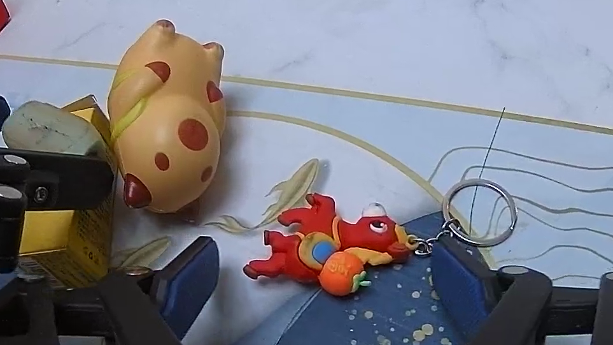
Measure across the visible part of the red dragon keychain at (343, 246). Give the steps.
Physical span ≈ 4.9 cm
Edge pixels: (265, 231), (403, 259)
Apparent span = √((403 - 265)² + (259 - 231)²) = 141 px
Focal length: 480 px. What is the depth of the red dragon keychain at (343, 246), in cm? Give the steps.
Depth = focal length · physical span / apparent span = 480 · 4.9 / 141 = 16.7 cm
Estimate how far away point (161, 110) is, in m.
0.161
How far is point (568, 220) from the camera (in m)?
0.168
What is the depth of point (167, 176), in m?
0.157
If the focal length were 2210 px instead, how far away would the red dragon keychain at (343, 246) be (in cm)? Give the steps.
Depth = focal length · physical span / apparent span = 2210 · 4.9 / 141 = 76.8 cm
